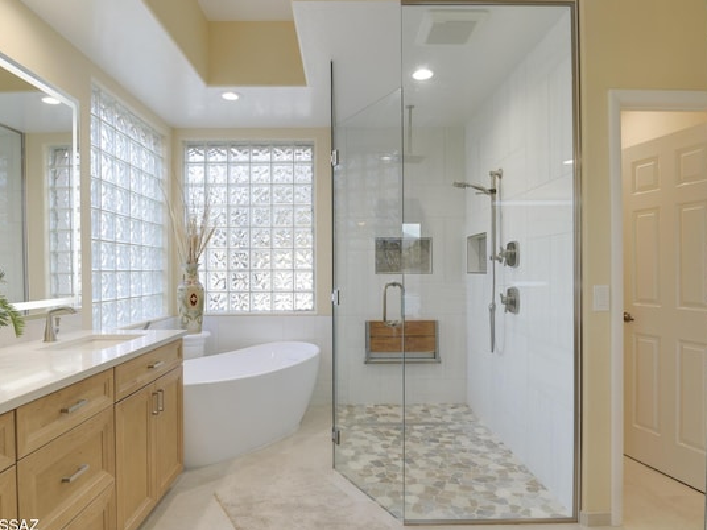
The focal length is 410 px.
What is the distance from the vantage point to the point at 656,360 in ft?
8.34

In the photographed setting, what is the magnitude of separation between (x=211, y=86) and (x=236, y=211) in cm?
118

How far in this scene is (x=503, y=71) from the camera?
2.50 m

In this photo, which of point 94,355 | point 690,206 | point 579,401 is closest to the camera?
point 94,355

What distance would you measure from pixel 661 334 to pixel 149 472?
9.60ft

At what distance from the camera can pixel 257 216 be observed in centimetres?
384

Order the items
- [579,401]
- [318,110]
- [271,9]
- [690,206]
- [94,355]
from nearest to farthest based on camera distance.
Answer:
[94,355] < [579,401] < [690,206] < [271,9] < [318,110]

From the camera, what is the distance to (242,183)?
151 inches

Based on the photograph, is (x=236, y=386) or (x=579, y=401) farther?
(x=236, y=386)

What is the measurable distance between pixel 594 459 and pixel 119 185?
3.42 meters

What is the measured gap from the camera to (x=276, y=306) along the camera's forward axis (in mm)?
3843

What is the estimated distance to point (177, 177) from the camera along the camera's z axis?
12.4ft

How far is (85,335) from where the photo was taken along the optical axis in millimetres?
2151

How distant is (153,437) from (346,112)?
7.26ft

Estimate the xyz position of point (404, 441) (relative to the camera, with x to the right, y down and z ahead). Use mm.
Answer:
(287, 1004, 2339)

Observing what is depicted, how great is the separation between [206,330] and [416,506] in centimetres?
241

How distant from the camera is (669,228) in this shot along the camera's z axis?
250cm

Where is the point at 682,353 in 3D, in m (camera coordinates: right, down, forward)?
(1.89, 0.51, 2.41)

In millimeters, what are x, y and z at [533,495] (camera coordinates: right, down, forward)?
(949, 1216, 2178)

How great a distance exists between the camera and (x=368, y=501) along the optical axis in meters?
2.17

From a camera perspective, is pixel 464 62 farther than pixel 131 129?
No

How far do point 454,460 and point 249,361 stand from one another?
1832 mm

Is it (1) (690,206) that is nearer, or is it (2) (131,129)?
(1) (690,206)
